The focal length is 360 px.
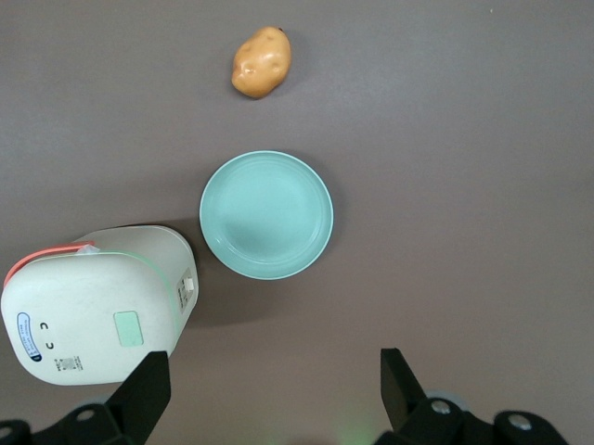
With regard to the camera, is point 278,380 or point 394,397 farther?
point 278,380

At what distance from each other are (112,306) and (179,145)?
0.252 metres

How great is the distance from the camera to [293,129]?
53.0 cm

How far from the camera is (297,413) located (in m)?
0.665

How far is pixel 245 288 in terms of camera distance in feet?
1.954

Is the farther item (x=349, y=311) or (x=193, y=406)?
(x=193, y=406)

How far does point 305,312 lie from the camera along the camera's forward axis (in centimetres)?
60.9

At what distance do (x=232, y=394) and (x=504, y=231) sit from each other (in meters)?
0.551

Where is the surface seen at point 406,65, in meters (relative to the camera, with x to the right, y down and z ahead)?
(0.150, -0.226, 0.509)

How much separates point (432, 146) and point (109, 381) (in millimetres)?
540

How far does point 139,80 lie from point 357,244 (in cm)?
40.8

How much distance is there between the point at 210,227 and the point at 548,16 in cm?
57.2

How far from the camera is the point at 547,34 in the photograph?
50.1 cm

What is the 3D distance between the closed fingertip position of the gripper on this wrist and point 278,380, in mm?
542

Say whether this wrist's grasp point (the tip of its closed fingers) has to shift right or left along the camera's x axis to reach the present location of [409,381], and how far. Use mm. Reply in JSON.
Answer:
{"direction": "right", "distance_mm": 43}

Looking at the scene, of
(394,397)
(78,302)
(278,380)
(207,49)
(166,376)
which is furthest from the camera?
(278,380)

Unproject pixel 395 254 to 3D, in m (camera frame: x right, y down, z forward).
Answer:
(0.154, 0.051, 0.583)

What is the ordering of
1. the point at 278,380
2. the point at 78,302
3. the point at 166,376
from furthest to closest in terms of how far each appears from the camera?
the point at 278,380 > the point at 78,302 > the point at 166,376

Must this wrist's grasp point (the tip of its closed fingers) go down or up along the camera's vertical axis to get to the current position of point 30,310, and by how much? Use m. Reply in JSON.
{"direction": "down", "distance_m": 0.044}

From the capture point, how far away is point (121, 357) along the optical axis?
1.355 feet

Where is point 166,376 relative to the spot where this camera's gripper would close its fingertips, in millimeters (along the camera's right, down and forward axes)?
(-43, 7, -15)

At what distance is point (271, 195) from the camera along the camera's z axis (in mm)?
552

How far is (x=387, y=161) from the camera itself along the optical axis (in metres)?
0.544

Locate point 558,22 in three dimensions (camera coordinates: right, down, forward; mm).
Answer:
(360, -281, 497)

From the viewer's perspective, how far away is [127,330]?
403 mm

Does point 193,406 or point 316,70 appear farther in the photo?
point 193,406

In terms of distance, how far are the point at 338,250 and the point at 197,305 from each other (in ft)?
0.836
